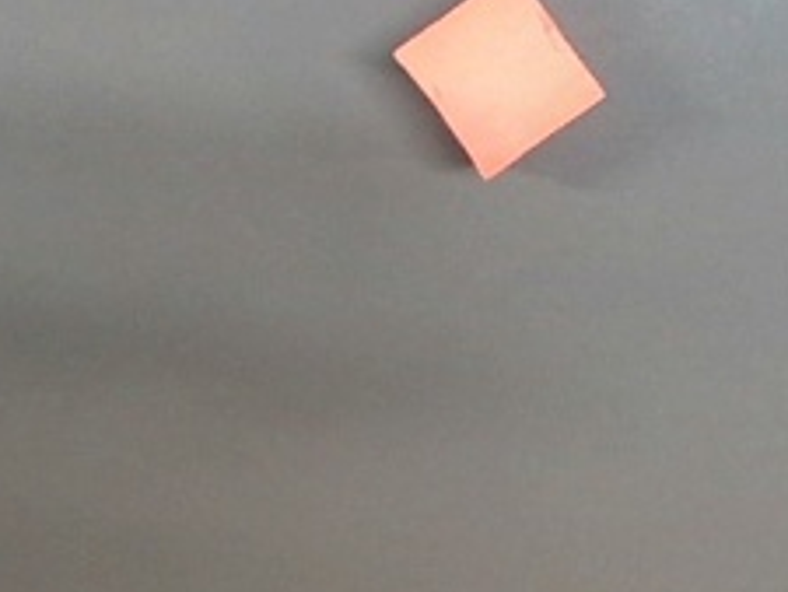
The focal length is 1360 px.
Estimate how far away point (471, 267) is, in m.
0.614
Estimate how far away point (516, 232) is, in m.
0.609
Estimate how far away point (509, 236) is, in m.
0.609
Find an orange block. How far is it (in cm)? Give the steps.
Position in the image: (502, 71)
Endpoints: (449, 3), (550, 138)
Size in the image = √((550 - 449)² + (138 - 3)²) = 169 px
Real size ≈ 6.9 cm
Distance from the camera = focal length · real size / size in the image = 1360 · 6.9 / 169 = 55.5 cm
